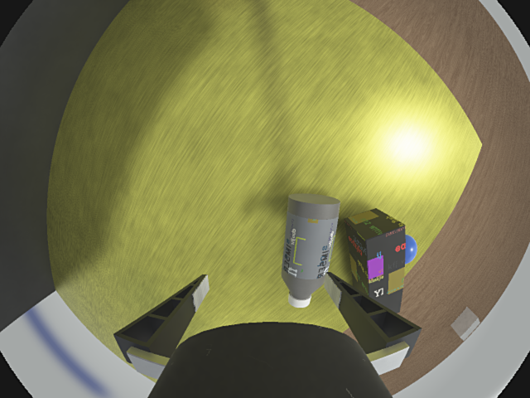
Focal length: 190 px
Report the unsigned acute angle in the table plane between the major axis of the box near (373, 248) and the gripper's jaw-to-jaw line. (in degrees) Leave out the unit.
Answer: 74
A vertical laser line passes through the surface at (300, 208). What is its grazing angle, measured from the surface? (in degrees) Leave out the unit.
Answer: 52
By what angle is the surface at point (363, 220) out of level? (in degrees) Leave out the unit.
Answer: 90
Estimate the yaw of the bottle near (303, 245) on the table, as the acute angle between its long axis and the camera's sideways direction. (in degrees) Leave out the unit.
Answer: 87
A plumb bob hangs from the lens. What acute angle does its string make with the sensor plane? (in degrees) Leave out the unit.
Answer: 77
